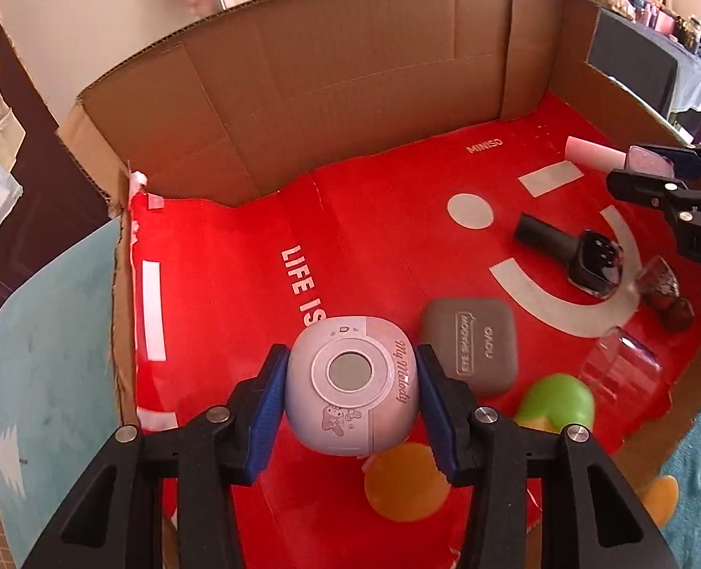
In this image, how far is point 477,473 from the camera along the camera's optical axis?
0.064 meters

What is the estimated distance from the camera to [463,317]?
5.62 inches

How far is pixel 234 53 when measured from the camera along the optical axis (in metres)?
0.129

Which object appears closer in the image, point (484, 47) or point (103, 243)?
point (484, 47)

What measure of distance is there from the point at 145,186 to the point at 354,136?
0.149 metres

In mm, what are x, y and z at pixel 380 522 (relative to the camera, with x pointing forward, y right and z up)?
(120, 14, -112)

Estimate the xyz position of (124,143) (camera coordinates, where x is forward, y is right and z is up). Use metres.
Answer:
(0.142, -0.135, 0.082)

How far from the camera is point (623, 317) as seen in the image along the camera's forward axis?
0.147 metres

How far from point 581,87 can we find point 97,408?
46.0cm

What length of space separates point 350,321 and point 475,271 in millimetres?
97

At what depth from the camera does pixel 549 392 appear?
11.5cm

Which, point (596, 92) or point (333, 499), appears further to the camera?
point (596, 92)

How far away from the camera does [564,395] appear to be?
10.9cm

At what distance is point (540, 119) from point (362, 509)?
0.330 metres

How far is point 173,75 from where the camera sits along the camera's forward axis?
0.124 meters

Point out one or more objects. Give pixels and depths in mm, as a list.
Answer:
- dark bottle [576, 251]: 154 mm
- round case [349, 391]: 95 mm

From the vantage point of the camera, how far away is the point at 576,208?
0.189 meters

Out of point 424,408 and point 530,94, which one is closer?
point 424,408
